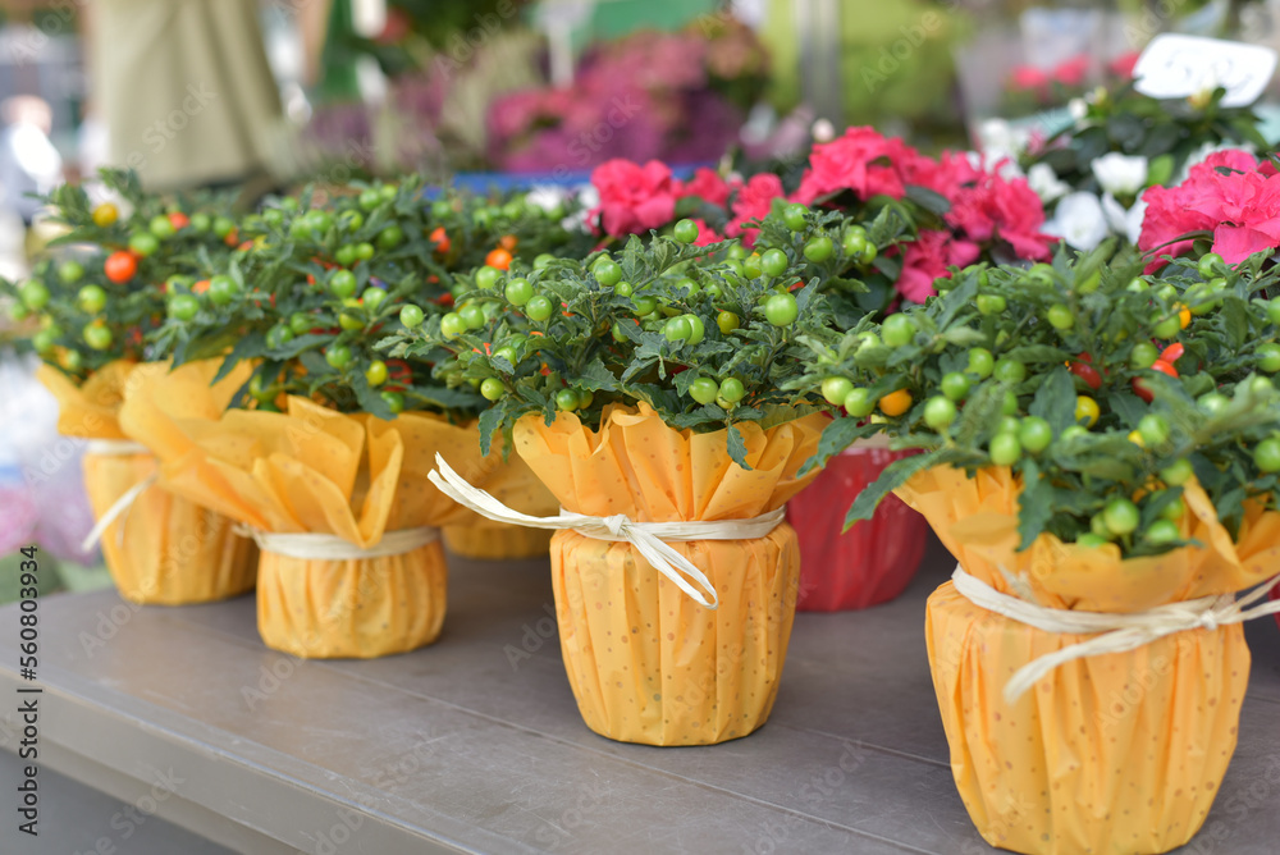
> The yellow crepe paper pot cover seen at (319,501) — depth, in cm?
94 centimeters
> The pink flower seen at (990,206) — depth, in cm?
97 centimeters
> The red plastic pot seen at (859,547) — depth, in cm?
102 centimeters
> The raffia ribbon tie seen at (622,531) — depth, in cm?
84 centimeters
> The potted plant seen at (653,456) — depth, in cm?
82 centimeters
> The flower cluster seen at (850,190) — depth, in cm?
94 centimeters
